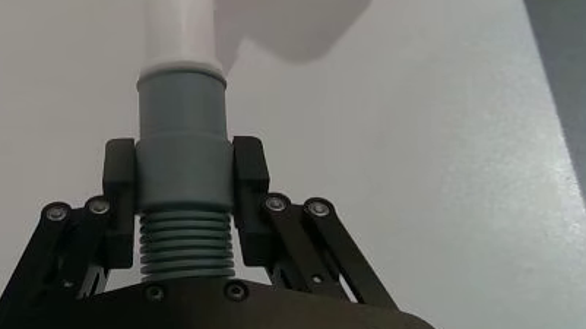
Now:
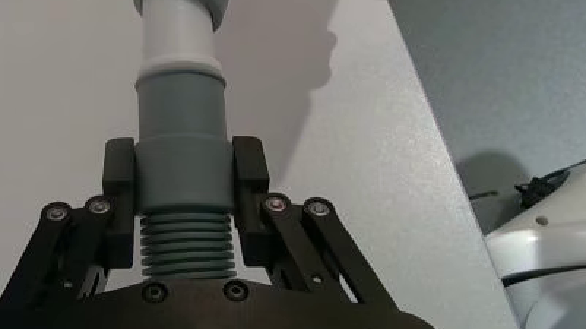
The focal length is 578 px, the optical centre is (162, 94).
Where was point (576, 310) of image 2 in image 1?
out of view
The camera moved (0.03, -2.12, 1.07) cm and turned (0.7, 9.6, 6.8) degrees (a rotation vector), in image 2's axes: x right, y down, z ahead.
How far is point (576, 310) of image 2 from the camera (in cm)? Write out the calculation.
In image 1: out of view, so can't triangulate
Depth: about 49.1 cm
